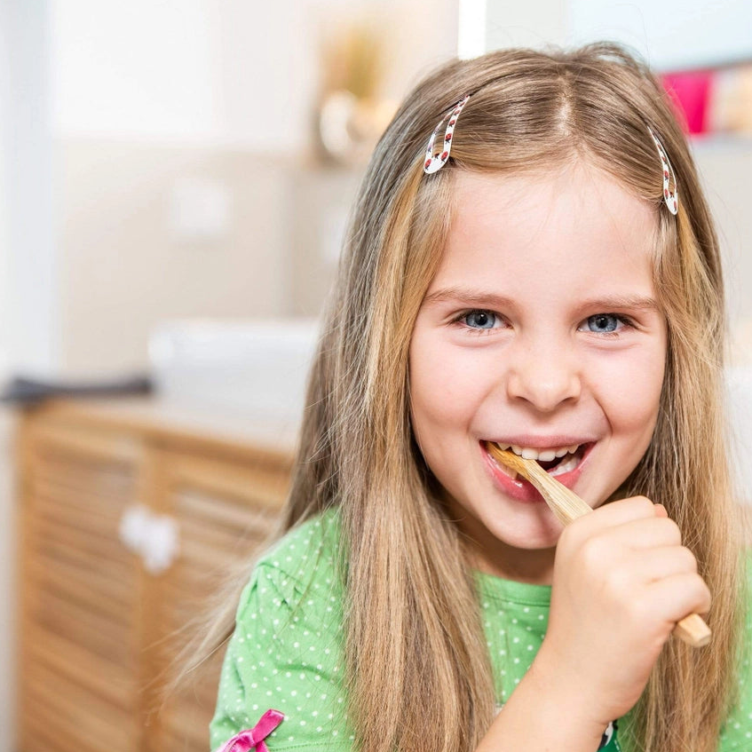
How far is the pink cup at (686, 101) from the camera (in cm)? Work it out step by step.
Opposite edges: (693, 69), (692, 136)
True size: about 9.4 cm
Size in the image = sqrt((693 - 692)^2 + (136 - 69)^2) = 67 px
Focal length: about 1130 px
Distance = focal length * true size / size in the image = 1130 * 9.4 / 67 = 158.5 cm
